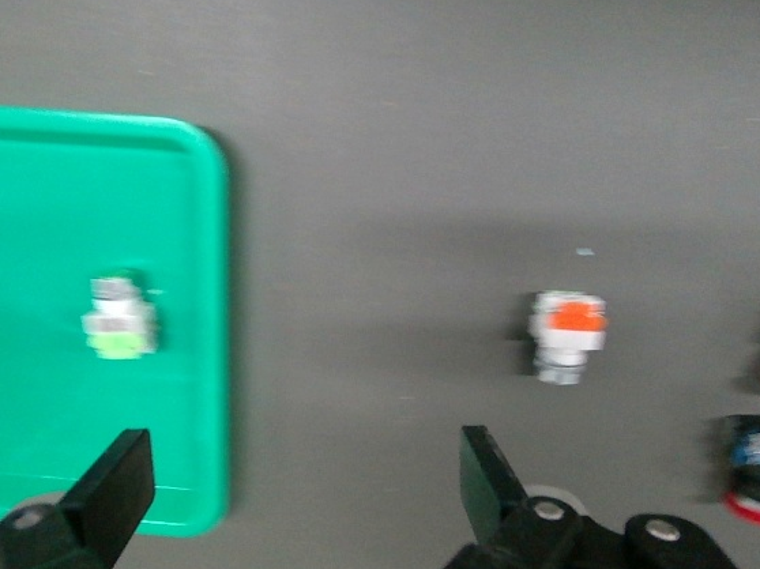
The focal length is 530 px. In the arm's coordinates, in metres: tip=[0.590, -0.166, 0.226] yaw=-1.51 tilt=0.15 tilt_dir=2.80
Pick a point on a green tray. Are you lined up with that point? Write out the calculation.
Green tray: at (27, 203)
Going straight down, the gripper lands at: (346, 275)
Gap right in the image ≈ -0.235 m
Gap up in the image ≈ 0.057 m
Image right, in the arm's axes = (cos(yaw), sin(yaw)) = (cos(-1.51), sin(-1.51)) = (0.061, -0.998)
Image up, in the arm's axes = (-sin(yaw), cos(yaw)) = (0.998, 0.061)
Move = gap right × image right + gap up × image up = -0.235 × (0.061, -0.998) + 0.057 × (0.998, 0.061) = (0.043, 0.238) m
New position = tip + move = (0.590, -0.166) + (0.043, 0.238) = (0.633, 0.072) m
Distance to move = √(0.043² + 0.238²) = 0.242 m
Lined up (within 0.02 m)? 0.242 ≥ 0.02, so no
